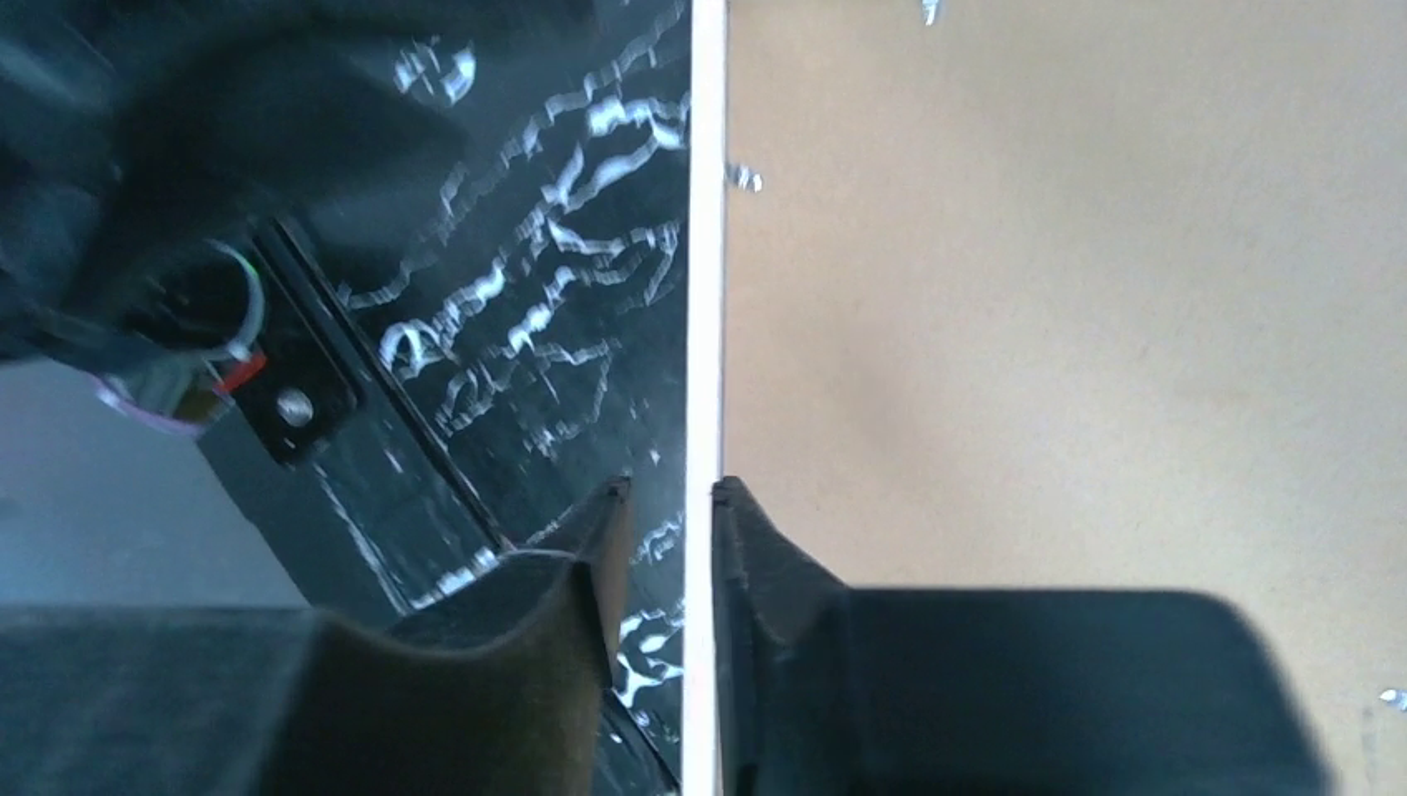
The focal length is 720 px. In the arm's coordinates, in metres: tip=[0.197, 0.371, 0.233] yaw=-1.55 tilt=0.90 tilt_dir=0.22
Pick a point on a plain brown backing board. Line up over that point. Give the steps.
Plain brown backing board: pixel (1067, 368)
Where the gripper would land: (789, 439)
Error right in the image: about 0.131 m
Error up in the image: about 0.033 m
Image right, in the arm's axes = (cos(yaw), sin(yaw)) = (cos(-1.55), sin(-1.55)) = (0.021, -1.000)
Image up, in the arm's axes = (-sin(yaw), cos(yaw)) = (1.000, 0.021)
Move = error right * image right + error up * image up = 0.131 * (0.021, -1.000) + 0.033 * (1.000, 0.021) = (0.036, -0.130) m
Target = tip + move = (0.197, 0.371) + (0.036, -0.130) = (0.233, 0.241) m
Distance to move = sqrt(0.036^2 + (-0.130)^2) = 0.135 m
Lined up to begin with (within 0.02 m)? 0.135 >= 0.02, so no
